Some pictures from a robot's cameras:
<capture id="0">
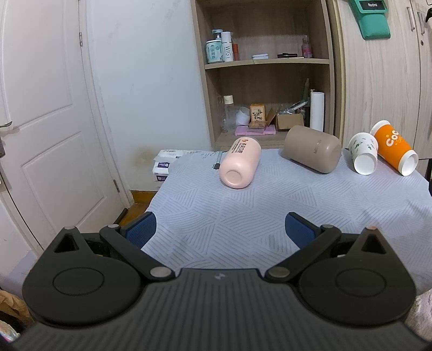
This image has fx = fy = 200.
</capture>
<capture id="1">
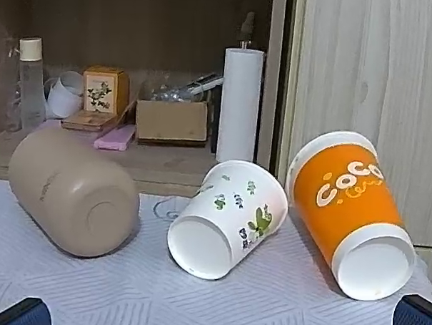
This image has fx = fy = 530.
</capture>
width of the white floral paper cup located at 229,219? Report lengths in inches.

2.3

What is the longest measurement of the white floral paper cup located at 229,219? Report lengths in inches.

3.9

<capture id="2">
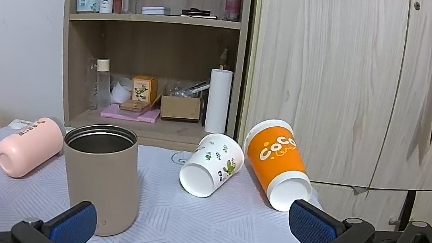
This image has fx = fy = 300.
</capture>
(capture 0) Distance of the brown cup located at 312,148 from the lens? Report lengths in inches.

13.9

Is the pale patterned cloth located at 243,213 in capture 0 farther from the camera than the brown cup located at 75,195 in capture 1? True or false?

False

